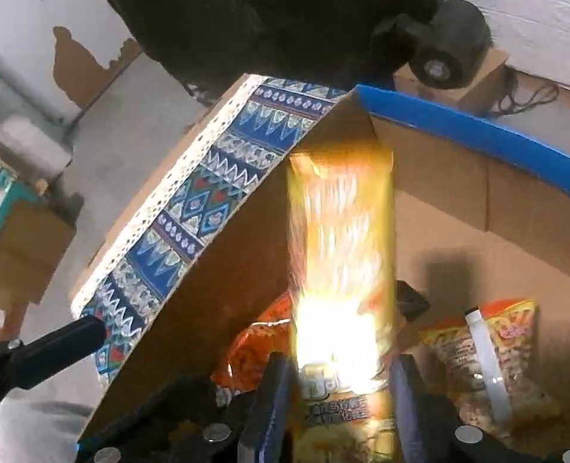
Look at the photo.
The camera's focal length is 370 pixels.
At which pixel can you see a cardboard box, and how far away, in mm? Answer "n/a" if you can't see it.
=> (x=560, y=247), 185 millimeters
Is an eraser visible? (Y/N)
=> N.
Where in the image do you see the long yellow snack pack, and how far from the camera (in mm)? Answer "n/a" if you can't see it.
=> (x=347, y=365), 93 millimeters
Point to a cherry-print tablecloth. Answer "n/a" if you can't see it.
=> n/a
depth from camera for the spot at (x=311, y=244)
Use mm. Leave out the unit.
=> 103
